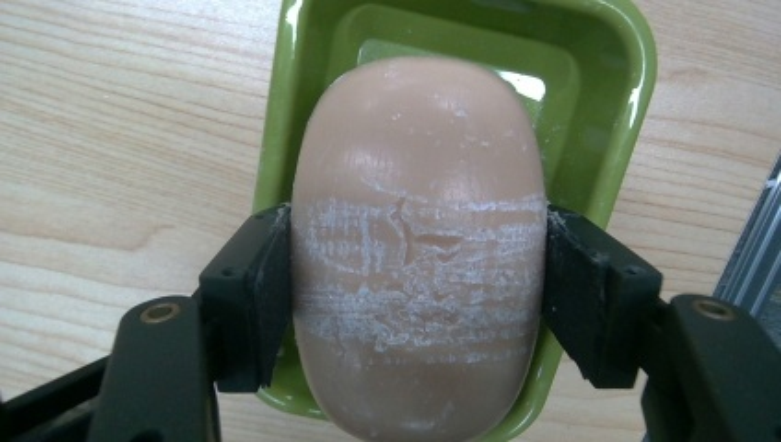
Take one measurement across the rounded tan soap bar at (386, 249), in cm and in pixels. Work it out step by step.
Actual size ≈ 5.1 cm
Endpoints: (293, 249), (542, 249)
Apparent size = 542 - 293 = 249 px
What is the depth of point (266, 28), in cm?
12.4
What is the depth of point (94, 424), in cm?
4.7
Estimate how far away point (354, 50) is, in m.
0.12
